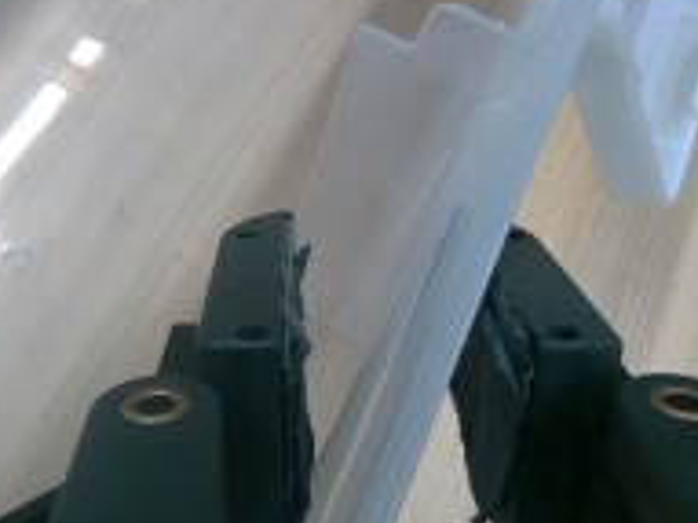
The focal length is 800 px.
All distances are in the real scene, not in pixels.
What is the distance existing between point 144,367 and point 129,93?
0.228 feet

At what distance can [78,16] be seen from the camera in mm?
199

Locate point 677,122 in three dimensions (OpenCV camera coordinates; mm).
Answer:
(60, -25, 150)

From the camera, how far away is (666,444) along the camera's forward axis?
0.227 feet

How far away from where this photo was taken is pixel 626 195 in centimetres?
15.1

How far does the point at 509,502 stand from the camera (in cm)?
8.5

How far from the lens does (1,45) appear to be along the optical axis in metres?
0.192

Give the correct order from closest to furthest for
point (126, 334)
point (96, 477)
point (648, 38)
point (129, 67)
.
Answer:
point (96, 477) → point (648, 38) → point (126, 334) → point (129, 67)

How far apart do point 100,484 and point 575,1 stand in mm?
69

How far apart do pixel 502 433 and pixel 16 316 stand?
12.0 centimetres

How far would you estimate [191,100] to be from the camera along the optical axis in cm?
19.6

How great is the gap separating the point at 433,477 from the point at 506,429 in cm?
9.3

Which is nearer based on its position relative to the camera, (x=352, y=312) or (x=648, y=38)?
(x=648, y=38)

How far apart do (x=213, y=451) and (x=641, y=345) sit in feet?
0.499

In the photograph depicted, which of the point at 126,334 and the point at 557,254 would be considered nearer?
the point at 126,334

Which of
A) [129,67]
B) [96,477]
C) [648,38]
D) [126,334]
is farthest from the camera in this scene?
[129,67]

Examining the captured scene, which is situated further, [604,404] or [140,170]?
[140,170]

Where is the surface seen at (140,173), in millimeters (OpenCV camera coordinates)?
(-49, -20, 186)

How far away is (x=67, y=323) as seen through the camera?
0.552 feet

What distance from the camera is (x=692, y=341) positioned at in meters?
0.199

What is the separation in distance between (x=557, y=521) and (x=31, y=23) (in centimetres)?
17.3

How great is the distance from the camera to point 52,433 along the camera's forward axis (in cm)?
15.9

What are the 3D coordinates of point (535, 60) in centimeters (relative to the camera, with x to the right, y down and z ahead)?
(2.0, -2.1, 8.6)
